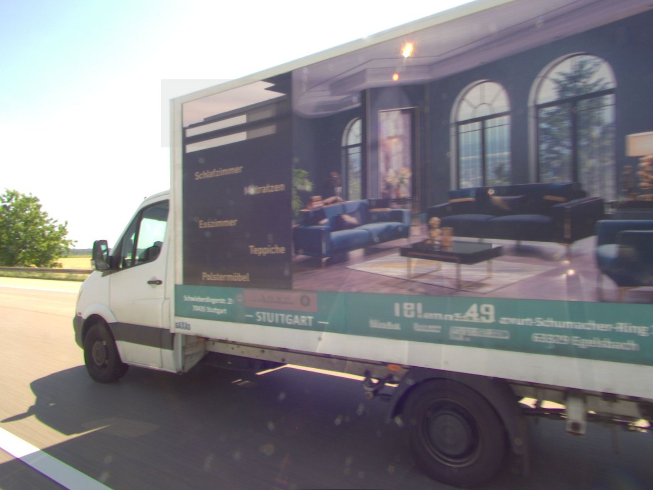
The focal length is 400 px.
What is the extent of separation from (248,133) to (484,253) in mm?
2164

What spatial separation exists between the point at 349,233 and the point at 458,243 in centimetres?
78

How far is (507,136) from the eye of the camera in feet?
7.64

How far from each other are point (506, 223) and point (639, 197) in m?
0.63

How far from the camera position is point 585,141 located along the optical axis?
6.94 feet

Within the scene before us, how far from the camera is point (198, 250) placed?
4210mm

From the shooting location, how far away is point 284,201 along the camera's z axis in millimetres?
3202

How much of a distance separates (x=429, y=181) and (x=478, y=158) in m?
0.32

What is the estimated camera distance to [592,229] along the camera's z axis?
6.80ft

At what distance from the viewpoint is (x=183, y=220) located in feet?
13.8

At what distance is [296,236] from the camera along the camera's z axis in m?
3.14

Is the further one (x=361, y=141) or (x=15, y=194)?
(x=15, y=194)

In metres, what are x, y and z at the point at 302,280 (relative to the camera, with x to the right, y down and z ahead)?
(-0.19, 0.26, 3.09)

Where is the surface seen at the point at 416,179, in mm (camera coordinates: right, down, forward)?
(586, -414, 2612)

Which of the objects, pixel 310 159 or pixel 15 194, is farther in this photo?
pixel 15 194

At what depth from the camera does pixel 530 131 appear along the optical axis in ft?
7.40

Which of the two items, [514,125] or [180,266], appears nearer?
[514,125]

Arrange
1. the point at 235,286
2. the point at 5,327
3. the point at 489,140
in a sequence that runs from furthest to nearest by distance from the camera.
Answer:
the point at 5,327, the point at 235,286, the point at 489,140

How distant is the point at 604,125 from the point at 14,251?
48.4m

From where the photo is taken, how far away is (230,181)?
394cm

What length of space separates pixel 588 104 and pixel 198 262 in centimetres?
352

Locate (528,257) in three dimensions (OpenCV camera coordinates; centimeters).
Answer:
(114, 7, 223)

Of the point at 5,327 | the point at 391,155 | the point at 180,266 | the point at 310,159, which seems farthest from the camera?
the point at 5,327
